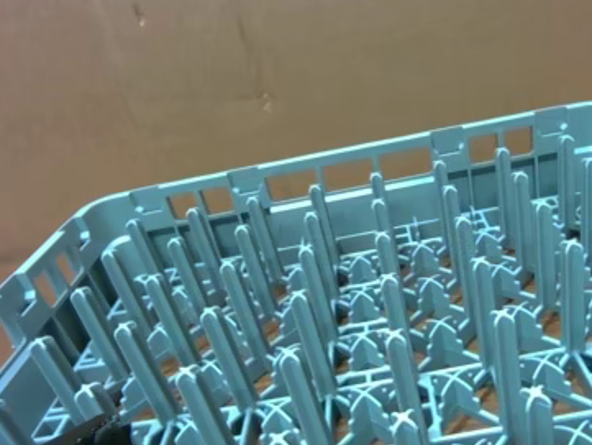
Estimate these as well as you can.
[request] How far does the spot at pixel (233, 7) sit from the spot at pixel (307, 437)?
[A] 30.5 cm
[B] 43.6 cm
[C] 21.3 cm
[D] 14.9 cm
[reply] B
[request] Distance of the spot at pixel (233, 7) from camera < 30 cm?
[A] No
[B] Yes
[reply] A
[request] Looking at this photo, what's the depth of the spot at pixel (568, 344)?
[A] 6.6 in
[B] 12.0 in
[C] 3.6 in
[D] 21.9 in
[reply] B
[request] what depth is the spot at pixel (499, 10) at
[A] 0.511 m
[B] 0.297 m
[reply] A
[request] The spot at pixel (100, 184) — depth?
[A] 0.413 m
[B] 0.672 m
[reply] B
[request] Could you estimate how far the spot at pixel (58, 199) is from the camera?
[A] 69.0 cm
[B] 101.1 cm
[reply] A
